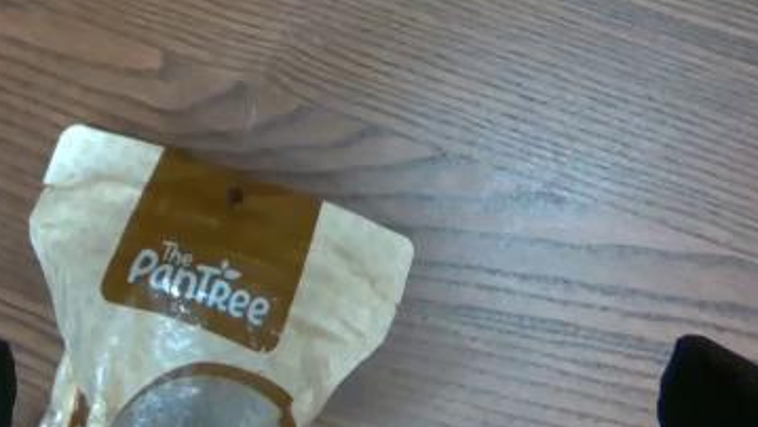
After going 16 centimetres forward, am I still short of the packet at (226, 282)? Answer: No.
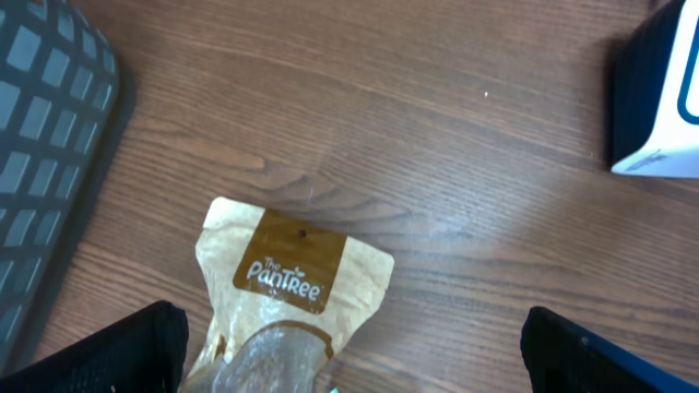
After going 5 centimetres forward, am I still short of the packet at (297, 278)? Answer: Yes.
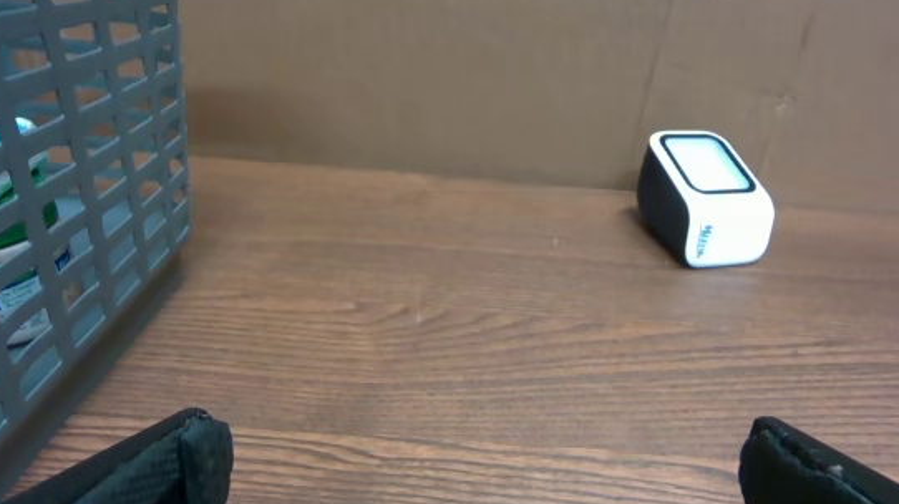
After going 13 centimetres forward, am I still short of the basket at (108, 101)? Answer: Yes.
